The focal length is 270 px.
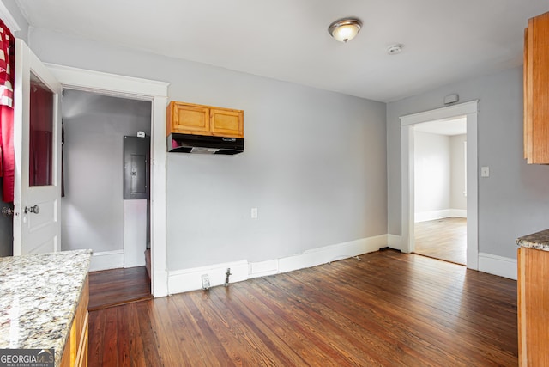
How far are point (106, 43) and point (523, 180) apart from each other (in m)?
4.87

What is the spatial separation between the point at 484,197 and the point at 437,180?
536 cm

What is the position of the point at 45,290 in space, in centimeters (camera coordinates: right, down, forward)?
(-78, 36, 92)

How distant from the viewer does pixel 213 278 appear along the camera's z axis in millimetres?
3174

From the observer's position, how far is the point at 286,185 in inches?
148

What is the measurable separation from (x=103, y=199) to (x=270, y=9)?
11.1ft

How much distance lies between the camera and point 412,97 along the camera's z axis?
4465 millimetres

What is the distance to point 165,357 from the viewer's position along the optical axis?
1.92 metres

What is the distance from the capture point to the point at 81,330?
1090 millimetres

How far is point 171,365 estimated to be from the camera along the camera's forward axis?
72.6 inches

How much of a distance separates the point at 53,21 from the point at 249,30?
5.40ft

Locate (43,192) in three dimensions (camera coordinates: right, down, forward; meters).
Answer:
(-1.77, 0.07, 2.10)

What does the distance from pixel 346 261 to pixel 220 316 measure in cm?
230

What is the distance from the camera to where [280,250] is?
12.1 ft

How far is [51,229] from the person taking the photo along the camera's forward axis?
2.26m

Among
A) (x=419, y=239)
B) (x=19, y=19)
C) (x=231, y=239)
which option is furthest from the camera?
(x=419, y=239)

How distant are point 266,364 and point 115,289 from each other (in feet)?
7.24

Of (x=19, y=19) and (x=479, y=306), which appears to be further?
(x=479, y=306)

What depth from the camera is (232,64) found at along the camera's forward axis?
10.4 feet

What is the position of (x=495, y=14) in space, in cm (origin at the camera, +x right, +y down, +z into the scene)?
(182, -139, 225)

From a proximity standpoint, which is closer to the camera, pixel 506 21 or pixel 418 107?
pixel 506 21

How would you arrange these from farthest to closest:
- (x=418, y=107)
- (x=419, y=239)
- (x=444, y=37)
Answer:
(x=419, y=239) → (x=418, y=107) → (x=444, y=37)

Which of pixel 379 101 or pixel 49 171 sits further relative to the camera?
pixel 379 101
